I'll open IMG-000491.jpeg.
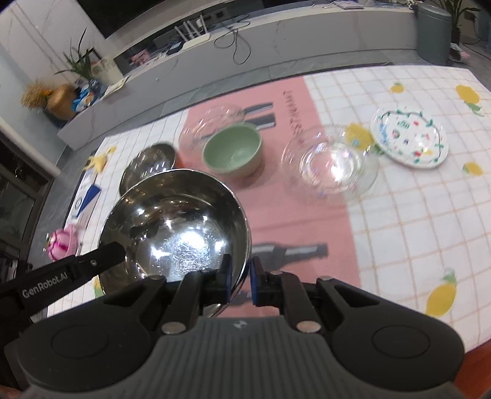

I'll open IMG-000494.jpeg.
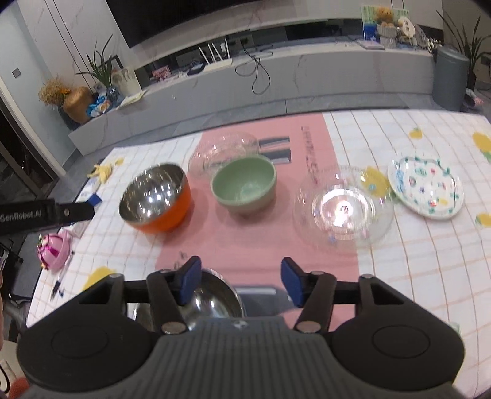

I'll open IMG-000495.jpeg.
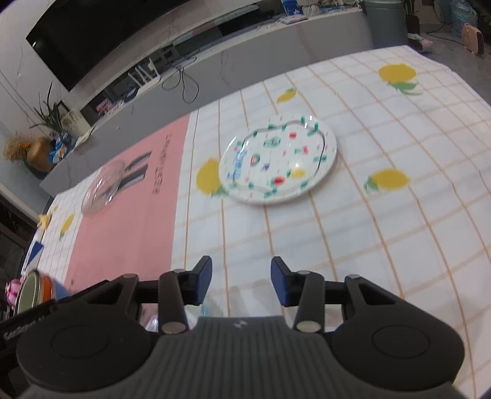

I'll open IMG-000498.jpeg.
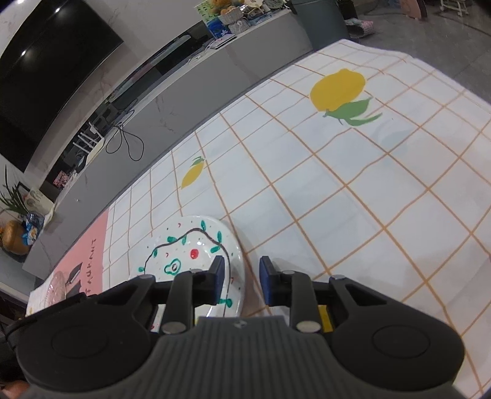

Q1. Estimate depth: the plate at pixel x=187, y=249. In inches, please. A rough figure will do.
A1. Around 9 inches.

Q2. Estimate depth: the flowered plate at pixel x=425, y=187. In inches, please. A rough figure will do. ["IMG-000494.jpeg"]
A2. The flowered plate at pixel x=425, y=187 sits about 11 inches away.

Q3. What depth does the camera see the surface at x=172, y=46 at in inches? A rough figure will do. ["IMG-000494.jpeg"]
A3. That's 54 inches.

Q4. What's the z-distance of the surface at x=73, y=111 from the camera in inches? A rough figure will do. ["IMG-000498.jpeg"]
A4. Depth: 46 inches.

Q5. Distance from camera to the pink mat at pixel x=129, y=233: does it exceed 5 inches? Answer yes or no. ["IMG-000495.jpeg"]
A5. yes

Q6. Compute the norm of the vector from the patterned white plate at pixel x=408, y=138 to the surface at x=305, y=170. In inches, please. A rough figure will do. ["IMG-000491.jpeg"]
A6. Roughly 8 inches in a straight line.

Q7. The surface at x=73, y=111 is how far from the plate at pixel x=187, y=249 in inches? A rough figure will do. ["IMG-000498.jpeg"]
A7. I get 63 inches.

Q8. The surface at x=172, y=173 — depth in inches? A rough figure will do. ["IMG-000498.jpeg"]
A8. 13 inches, roughly.

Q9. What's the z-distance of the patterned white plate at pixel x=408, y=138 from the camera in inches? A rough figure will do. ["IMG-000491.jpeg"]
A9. It's roughly 12 inches from the lens.

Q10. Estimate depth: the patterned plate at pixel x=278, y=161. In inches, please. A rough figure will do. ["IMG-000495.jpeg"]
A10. 11 inches, roughly.

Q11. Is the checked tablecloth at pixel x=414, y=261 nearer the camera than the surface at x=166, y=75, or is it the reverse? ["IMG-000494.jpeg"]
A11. The checked tablecloth at pixel x=414, y=261.

